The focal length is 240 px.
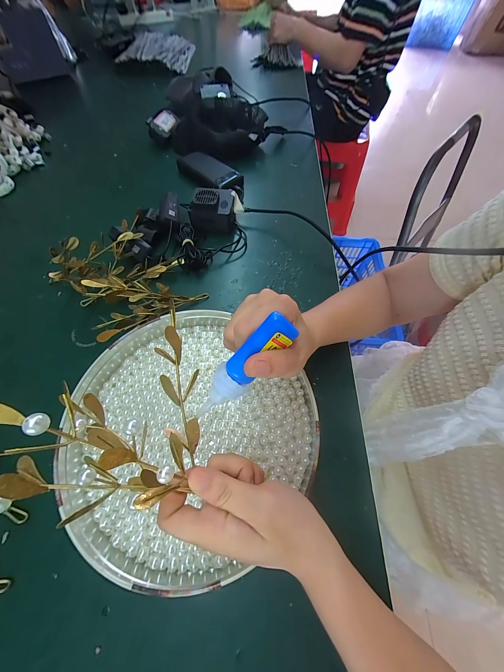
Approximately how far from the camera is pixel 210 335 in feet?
1.103

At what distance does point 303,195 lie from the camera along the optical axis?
20.19 inches

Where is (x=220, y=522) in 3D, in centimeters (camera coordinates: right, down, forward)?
(-2.1, 12.0, 15.7)

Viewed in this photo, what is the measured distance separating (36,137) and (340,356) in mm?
884

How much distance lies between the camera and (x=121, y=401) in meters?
0.297

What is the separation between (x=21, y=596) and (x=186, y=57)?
1410mm

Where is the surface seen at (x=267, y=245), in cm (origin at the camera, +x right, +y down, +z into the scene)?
(2.7, -17.1, 44.6)

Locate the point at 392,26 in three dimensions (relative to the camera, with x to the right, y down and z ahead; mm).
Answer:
(490, -1086, 820)

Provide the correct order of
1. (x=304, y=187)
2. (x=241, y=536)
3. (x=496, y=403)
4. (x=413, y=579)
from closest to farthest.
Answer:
(x=241, y=536), (x=496, y=403), (x=413, y=579), (x=304, y=187)

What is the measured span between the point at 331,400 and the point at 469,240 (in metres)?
0.224

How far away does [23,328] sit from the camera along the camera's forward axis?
35.6cm

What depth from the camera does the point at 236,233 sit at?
0.466m

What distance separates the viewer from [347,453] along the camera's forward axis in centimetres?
29.1

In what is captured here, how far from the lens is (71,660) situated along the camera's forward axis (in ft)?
0.687

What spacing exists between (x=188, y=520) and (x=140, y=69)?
1283 millimetres

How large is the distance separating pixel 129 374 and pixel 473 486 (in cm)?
38.2

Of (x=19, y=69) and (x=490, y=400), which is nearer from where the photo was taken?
(x=490, y=400)

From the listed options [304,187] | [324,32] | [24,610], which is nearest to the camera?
[24,610]

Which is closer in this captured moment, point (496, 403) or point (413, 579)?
point (496, 403)

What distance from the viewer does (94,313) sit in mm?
369

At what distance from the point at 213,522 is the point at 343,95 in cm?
147.4

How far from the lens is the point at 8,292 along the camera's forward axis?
384 mm

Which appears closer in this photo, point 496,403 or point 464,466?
point 496,403
